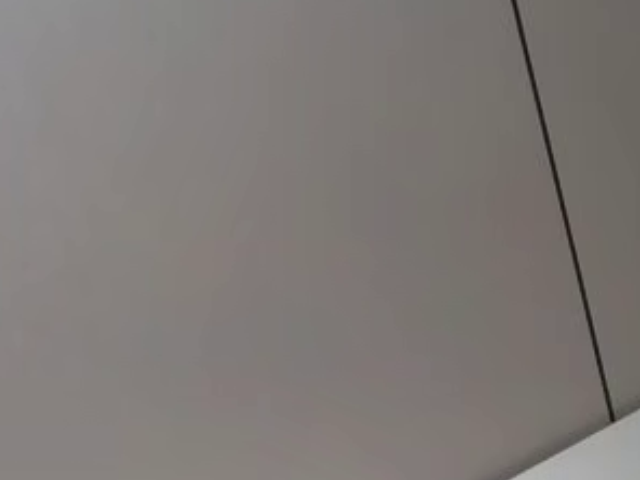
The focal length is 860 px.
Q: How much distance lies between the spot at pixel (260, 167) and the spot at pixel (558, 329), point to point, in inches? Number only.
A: 9.8
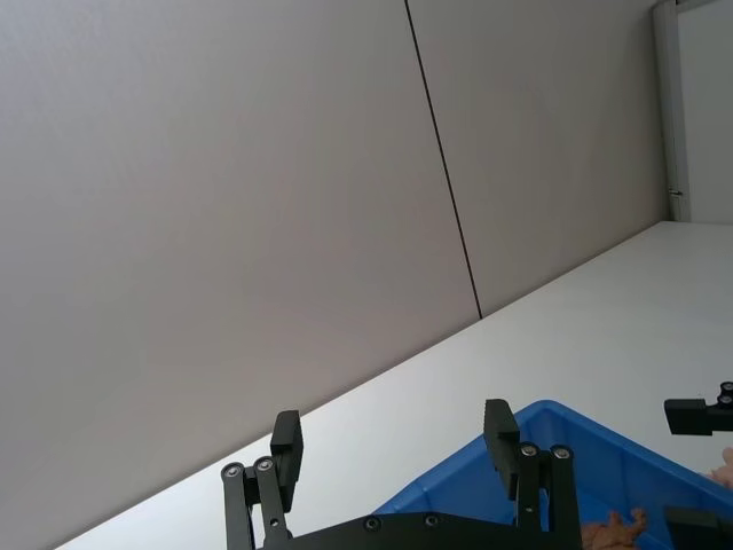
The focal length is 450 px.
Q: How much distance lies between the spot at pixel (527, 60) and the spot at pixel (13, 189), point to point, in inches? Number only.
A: 24.5
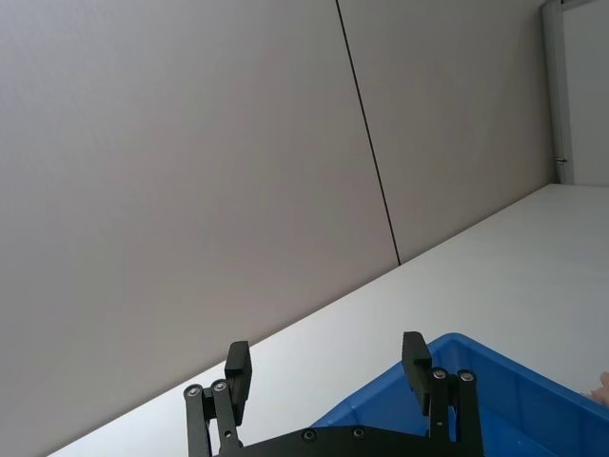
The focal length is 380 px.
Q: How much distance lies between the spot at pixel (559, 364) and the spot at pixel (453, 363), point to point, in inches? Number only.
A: 4.9
